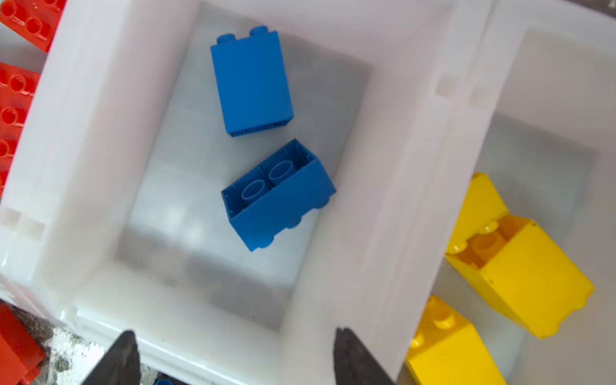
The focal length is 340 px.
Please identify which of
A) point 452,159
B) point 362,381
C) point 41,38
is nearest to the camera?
point 362,381

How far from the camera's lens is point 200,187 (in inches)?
7.13

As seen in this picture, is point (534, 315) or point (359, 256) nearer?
point (359, 256)

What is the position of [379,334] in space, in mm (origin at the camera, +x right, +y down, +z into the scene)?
(21, 41, 120)

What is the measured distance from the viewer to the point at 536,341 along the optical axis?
0.210 m

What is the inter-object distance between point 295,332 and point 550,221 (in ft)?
0.471

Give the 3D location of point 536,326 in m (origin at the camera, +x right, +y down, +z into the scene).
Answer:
(0.095, 0.053, 0.178)

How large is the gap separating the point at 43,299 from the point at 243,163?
107mm

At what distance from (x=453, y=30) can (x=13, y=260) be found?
16.0 centimetres

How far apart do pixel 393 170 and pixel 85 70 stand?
4.20 inches

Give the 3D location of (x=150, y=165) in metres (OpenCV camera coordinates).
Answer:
(-0.087, -0.013, 0.175)

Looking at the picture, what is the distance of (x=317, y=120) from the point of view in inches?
7.39

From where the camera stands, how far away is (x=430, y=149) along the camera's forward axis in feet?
0.384

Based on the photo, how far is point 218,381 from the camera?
0.503 feet

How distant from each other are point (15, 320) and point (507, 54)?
25.9cm

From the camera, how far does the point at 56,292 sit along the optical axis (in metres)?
0.119

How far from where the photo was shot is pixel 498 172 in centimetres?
20.3

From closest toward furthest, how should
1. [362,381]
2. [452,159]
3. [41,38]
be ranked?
[362,381] → [452,159] → [41,38]

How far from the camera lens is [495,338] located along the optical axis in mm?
213

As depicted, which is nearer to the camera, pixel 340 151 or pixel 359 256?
pixel 359 256

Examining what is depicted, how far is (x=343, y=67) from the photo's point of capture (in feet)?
0.612

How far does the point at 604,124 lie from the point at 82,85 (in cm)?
21.2

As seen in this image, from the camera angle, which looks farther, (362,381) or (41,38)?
(41,38)
